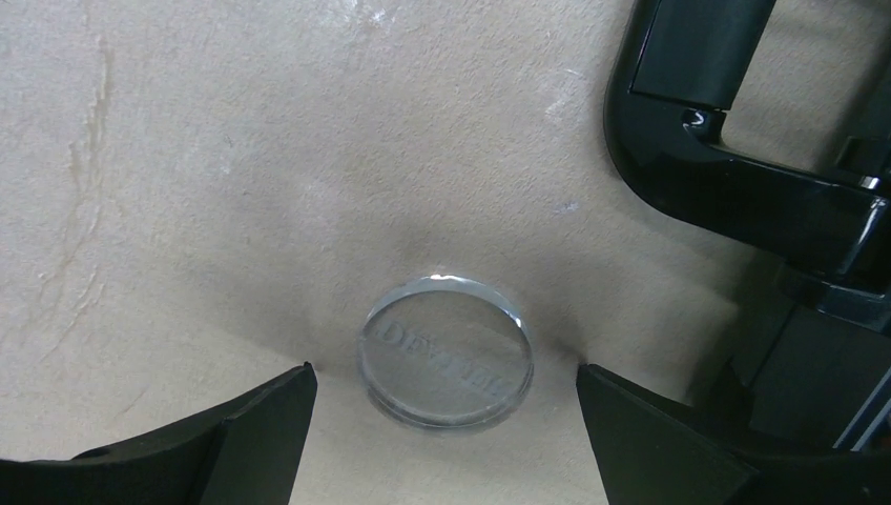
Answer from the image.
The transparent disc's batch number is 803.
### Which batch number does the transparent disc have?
Batch 803

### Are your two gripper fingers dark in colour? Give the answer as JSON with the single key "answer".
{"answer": "yes"}

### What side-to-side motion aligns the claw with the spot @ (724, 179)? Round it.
0.06 m right.

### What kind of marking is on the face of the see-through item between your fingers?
Faint raised or engraved lettering

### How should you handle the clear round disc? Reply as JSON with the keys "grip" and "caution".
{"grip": "close your fingers gently on opposite sides of its rim", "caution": "squeeze lightly, as its smooth edge could slip"}

